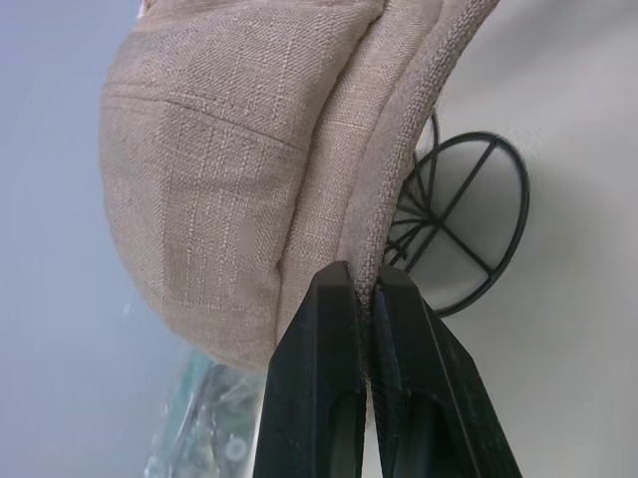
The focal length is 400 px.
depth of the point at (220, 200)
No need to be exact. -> 12 cm.
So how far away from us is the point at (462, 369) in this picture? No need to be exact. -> 6 cm.
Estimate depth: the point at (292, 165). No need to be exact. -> 11 cm.
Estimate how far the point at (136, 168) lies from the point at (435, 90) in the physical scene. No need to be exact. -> 9 cm.
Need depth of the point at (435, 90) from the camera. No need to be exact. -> 8 cm.
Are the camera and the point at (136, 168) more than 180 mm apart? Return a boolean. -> False
